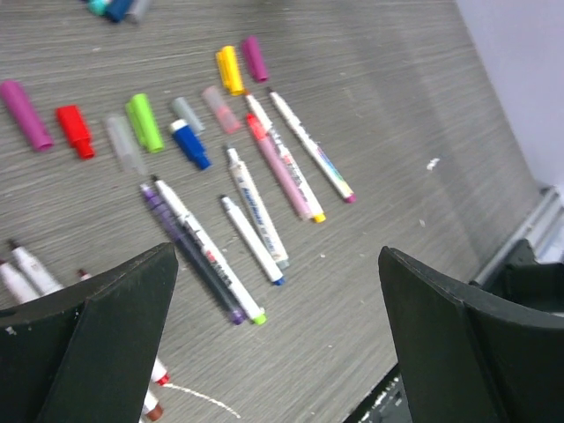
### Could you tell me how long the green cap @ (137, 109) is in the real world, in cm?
I'd guess 4.2 centimeters.

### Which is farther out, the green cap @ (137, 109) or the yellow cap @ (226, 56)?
I'd go with the yellow cap.

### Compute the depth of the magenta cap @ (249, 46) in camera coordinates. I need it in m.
The depth is 0.312 meters.

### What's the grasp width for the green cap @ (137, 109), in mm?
Something like 15 millimeters.

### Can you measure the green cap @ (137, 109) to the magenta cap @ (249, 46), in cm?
The distance is about 12.8 centimeters.

